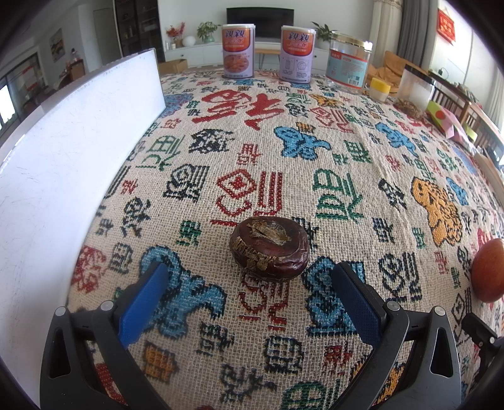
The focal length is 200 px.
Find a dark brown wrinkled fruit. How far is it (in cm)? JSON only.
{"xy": [272, 247], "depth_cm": 9.4}
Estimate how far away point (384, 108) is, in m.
0.288
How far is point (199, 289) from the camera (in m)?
0.105
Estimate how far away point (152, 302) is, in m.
0.082
